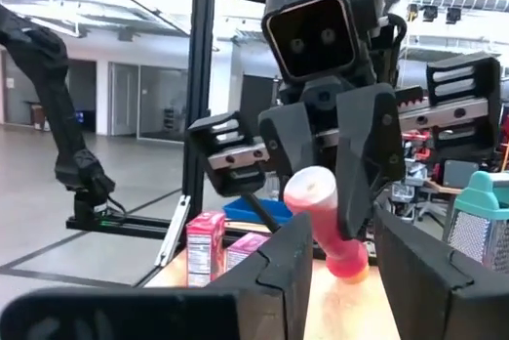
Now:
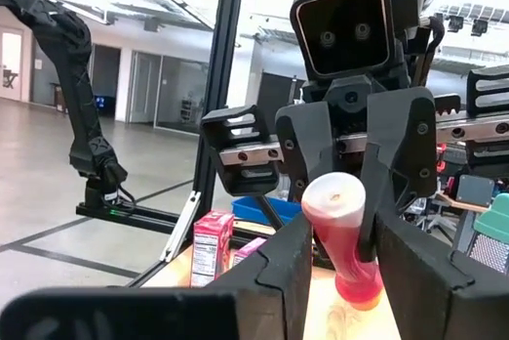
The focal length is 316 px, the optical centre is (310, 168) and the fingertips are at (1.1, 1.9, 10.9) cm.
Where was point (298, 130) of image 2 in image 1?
[280, 130]
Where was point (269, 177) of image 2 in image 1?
[256, 176]
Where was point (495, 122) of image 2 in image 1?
[453, 108]
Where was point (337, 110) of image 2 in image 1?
[314, 109]
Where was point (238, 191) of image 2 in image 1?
[228, 192]
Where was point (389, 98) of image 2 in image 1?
[355, 95]
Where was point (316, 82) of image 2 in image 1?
[291, 85]
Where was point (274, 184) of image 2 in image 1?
[261, 182]
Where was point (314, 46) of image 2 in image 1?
[286, 53]
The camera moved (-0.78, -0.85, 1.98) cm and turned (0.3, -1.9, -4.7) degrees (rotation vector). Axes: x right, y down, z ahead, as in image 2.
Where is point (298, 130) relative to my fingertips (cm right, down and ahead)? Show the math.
In image 1: (280, 130)
Lens distortion: small
With the camera's turn undone = (280, 130) rotated by (-0.3, 1.9, 4.7) degrees = (294, 130)
Parallax in x = 294 − 298 = -4 px, too small to triangulate
Depth ≈ 15.7 cm
Right of the camera = (x − centre x) × depth ÷ focal length = (298 − 310) × 15.7 ÷ 316 = -0.6 cm
Down from the camera = (y − centre y) × depth ÷ focal length = (130 − 168) × 15.7 ÷ 316 = -1.9 cm
From the fingertips = (right, down, depth) − fingertips = (-0.6, -1.9, 15.7) − (1.1, 1.9, 10.9) = (-1.7, -3.8, 4.8) cm
Between the fingers? no
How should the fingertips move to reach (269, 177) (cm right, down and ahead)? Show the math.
In image 1: (256, 176)
Lens distortion: small
With the camera's turn undone = (256, 176) rotated by (-0.3, 1.9, 4.7) degrees = (266, 174)
Parallax in x = 266 − 269 = -3 px, too small to triangulate
Depth ≈ 20.8 cm
Right of the camera = (x − centre x) × depth ÷ focal length = (269 − 310) × 20.8 ÷ 316 = -2.7 cm
Down from the camera = (y − centre y) × depth ÷ focal length = (177 − 168) × 20.8 ÷ 316 = 0.6 cm
From the fingertips = (right, down, depth) − fingertips = (-2.7, 0.6, 20.8) − (1.1, 1.9, 10.9) = (-3.8, -1.3, 9.9) cm
Between the fingers? no
